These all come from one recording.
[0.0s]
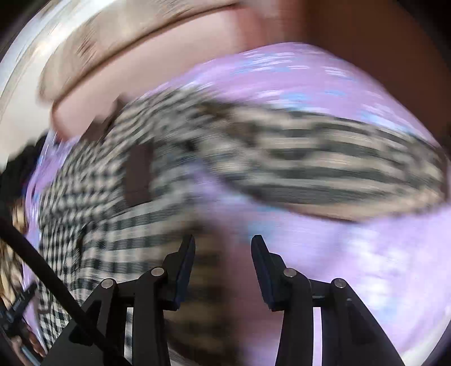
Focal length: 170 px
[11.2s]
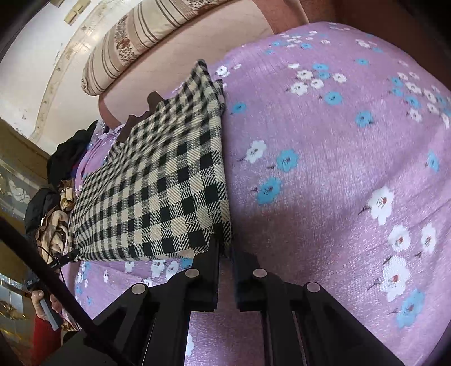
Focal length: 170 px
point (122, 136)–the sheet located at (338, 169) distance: 462 millimeters
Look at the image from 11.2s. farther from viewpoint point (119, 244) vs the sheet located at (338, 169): point (119, 244)
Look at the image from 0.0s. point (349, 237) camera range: 117 millimeters
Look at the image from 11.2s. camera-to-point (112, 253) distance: 181 millimeters
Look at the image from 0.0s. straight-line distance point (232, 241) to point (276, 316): 77 millimeters
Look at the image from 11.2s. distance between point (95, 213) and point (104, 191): 44 millimeters
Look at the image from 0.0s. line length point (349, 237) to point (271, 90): 234 millimeters
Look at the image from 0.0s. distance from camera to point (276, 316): 108 millimeters
